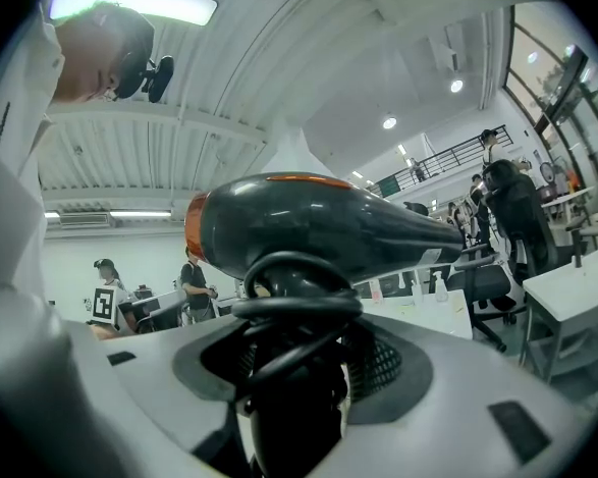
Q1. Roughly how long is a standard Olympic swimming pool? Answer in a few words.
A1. 50 metres long

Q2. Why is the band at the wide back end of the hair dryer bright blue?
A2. The band at the back of the hair dryer is orange, not blue.

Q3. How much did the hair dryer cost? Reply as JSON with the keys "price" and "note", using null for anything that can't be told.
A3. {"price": null, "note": "The photo doesn't show what the hair dryer cost."}

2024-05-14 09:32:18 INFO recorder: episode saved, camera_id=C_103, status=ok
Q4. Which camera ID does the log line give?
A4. The log line gives the camera ID as C_103.

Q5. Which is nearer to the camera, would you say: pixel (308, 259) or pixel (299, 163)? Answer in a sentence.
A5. The closer one is pixel (308, 259).

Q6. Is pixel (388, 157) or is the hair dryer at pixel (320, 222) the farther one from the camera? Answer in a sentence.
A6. It's pixel (388, 157).

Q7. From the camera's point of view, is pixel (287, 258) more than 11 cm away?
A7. No

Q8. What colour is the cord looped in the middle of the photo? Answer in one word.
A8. Black

